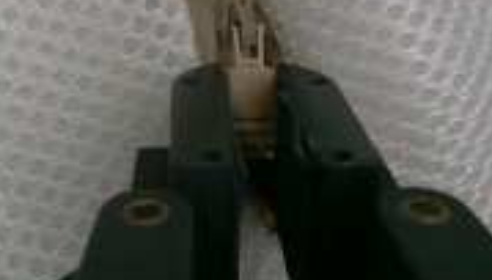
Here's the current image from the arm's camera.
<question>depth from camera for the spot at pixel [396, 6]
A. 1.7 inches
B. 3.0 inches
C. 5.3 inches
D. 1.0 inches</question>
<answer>C. 5.3 inches</answer>
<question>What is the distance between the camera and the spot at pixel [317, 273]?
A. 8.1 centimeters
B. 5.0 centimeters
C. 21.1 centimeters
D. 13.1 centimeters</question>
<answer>A. 8.1 centimeters</answer>
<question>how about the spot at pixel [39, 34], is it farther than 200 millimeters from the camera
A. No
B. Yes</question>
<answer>A. No</answer>
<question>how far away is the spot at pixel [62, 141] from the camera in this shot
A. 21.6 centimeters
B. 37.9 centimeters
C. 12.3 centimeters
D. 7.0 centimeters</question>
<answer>C. 12.3 centimeters</answer>
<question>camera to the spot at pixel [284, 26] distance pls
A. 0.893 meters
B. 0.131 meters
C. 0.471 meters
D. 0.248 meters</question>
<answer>B. 0.131 meters</answer>
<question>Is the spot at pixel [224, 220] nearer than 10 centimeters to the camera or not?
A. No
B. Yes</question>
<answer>B. Yes</answer>
